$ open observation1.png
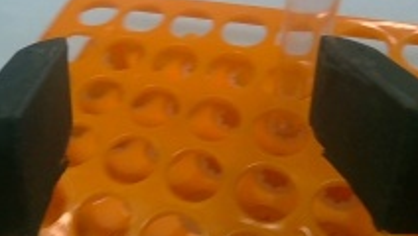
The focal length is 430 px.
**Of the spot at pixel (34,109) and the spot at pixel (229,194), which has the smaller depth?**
The nearer to the camera, of the spot at pixel (34,109) and the spot at pixel (229,194), is the spot at pixel (34,109).

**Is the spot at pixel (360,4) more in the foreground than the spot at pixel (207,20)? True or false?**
false

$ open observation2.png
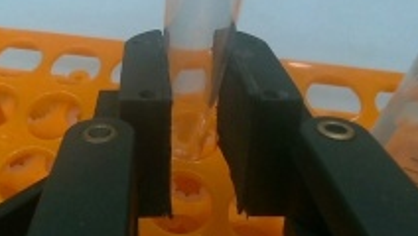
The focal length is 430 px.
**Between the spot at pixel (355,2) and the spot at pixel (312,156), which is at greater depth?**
Comparing how far the spot at pixel (355,2) and the spot at pixel (312,156) are from the camera, the farther is the spot at pixel (355,2).

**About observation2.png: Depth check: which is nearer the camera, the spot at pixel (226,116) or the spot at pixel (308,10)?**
The nearer to the camera, of the spot at pixel (226,116) and the spot at pixel (308,10), is the spot at pixel (226,116).

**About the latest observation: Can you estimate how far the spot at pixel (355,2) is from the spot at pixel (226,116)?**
From the spot at pixel (226,116) to the spot at pixel (355,2) it is 197 mm.

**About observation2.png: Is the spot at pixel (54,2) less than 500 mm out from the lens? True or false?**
true

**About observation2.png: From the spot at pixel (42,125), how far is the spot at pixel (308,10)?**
Going straight from the spot at pixel (42,125) to the spot at pixel (308,10) covers 173 mm.

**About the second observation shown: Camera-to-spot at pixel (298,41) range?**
Looking through the camera, the spot at pixel (298,41) is about 234 mm away.

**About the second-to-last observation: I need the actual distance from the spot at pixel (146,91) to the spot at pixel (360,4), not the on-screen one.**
Between the spot at pixel (146,91) and the spot at pixel (360,4), the distance is 151 mm.

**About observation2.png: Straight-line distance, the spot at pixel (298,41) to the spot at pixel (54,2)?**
The direct distance between the spot at pixel (298,41) and the spot at pixel (54,2) works out to 143 mm.

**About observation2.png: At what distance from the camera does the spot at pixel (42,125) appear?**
From the lens, the spot at pixel (42,125) is about 134 mm away.

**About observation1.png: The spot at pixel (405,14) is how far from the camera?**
The camera is separated from the spot at pixel (405,14) by 241 mm.

